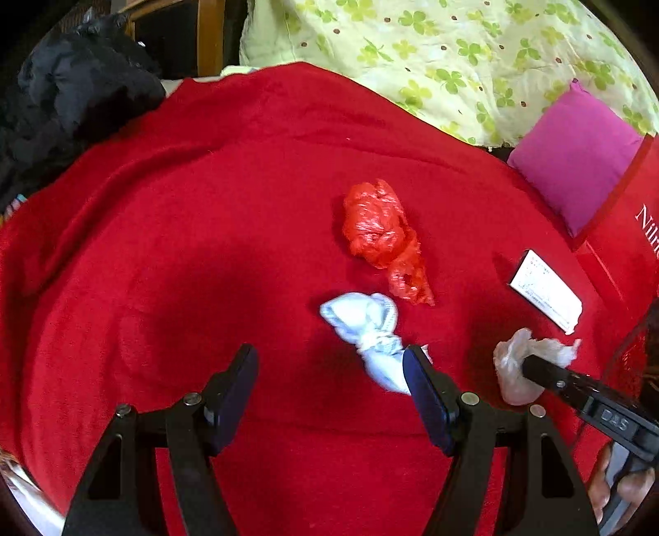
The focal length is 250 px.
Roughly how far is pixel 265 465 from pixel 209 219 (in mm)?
220

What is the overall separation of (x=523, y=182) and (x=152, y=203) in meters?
0.718

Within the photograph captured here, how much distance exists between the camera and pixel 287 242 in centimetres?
22.1

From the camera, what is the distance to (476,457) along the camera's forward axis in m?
0.046

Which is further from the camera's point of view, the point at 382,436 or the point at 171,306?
the point at 171,306

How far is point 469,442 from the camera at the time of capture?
0.171 feet

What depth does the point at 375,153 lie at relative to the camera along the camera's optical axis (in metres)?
0.343

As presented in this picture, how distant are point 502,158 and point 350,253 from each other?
718 millimetres

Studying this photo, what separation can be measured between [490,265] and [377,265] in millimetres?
144

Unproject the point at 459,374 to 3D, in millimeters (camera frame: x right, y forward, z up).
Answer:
(102, 169, -71)

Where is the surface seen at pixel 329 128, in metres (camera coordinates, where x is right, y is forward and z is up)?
(0.001, 0.362, 0.255)

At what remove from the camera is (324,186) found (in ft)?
0.903

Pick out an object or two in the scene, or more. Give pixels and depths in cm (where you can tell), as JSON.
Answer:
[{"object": "magenta cushion", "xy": [577, 152]}, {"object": "crumpled red plastic bag", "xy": [381, 235], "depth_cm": 20.0}, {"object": "knotted pale blue wad", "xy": [364, 326], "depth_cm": 16.8}, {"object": "red blanket", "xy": [173, 231], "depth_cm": 21.3}, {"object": "crumpled whitish tissue", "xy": [518, 362], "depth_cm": 14.4}, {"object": "flat white printed box", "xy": [545, 290], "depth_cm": 19.3}]

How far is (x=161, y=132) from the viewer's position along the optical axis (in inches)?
11.27

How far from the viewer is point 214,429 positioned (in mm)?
65

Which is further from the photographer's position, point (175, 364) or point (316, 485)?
point (175, 364)

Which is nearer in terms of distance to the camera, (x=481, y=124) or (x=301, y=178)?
(x=301, y=178)

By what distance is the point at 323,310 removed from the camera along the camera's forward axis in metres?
0.171
